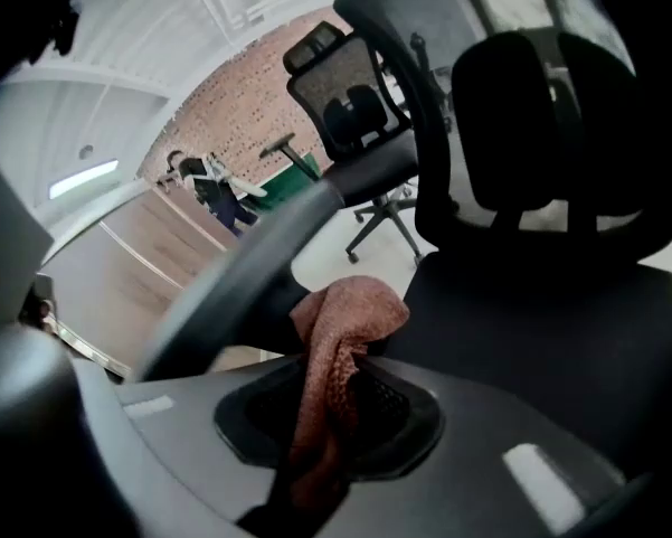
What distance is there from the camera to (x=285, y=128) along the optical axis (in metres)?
2.051

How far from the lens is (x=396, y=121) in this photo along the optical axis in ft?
2.125

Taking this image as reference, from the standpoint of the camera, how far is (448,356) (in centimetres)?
14.7

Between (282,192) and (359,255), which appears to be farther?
(282,192)

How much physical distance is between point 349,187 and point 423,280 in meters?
0.473

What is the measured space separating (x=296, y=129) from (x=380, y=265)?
2569 mm

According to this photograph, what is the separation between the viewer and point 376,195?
54.2 cm

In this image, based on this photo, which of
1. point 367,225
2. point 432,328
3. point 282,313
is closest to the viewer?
point 282,313

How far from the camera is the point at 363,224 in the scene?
46.44 inches

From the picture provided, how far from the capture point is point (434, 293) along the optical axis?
0.668ft

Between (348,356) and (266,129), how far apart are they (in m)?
3.048

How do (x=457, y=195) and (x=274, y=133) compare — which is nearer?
(x=457, y=195)

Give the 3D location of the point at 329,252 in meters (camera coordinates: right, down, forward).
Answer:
(-0.048, -0.121, 1.208)

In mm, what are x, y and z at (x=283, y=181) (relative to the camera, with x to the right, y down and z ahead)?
(-703, -1173, 2067)

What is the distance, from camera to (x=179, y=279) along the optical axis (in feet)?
1.705

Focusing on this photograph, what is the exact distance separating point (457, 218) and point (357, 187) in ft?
1.335

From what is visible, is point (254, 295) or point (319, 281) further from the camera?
point (319, 281)

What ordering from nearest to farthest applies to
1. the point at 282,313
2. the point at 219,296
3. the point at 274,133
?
the point at 219,296 → the point at 282,313 → the point at 274,133

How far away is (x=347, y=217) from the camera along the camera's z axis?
1.366m

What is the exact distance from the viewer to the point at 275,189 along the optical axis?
6.895 ft

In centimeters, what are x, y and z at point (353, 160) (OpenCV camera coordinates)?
(8.7, -52.4, 73.3)

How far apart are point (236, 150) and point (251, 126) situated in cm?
41.9

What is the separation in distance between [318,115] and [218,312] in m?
1.092
